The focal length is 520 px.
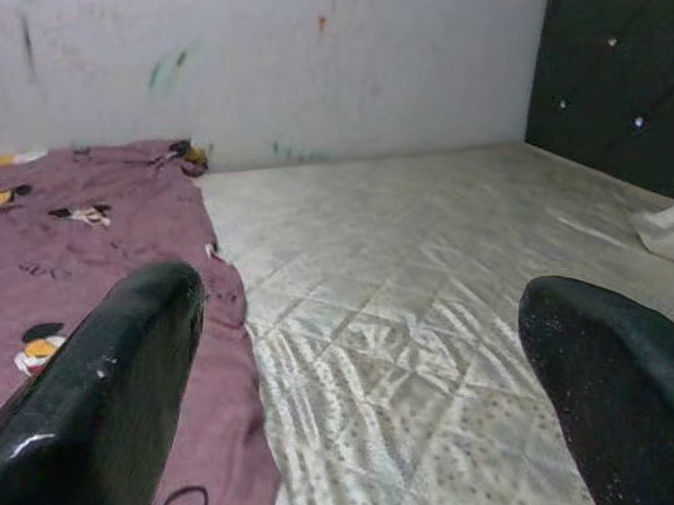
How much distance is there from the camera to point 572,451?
8.6 cm

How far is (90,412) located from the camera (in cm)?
6.0

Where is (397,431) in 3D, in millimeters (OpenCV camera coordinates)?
(70, 206, 593)

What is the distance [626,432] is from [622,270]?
1007 millimetres

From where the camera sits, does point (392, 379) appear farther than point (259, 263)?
No

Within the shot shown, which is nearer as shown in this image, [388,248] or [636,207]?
[388,248]

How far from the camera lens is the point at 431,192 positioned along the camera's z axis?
1.306 metres

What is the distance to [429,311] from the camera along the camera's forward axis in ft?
2.681

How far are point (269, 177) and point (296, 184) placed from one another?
94mm

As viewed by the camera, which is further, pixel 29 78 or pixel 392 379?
pixel 29 78

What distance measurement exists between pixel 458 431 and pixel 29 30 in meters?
1.260

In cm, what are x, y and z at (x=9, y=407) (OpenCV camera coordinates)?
(-3.9, 1.8, 6.1)

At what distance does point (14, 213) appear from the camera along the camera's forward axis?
1057 mm

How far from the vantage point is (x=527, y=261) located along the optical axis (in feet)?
3.201

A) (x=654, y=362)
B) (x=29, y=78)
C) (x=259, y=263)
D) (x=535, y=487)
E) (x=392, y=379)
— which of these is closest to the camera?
(x=654, y=362)

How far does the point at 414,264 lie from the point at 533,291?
86.5cm

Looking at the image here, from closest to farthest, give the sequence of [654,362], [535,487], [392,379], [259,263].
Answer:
[654,362]
[535,487]
[392,379]
[259,263]

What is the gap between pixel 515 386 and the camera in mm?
661

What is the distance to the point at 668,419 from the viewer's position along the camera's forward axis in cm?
6.4

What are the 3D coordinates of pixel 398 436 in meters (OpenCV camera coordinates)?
(0.071, 0.210, 0.587)

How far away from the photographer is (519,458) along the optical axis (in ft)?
1.833

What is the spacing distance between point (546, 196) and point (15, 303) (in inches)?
45.93

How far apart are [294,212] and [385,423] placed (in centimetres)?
65.8
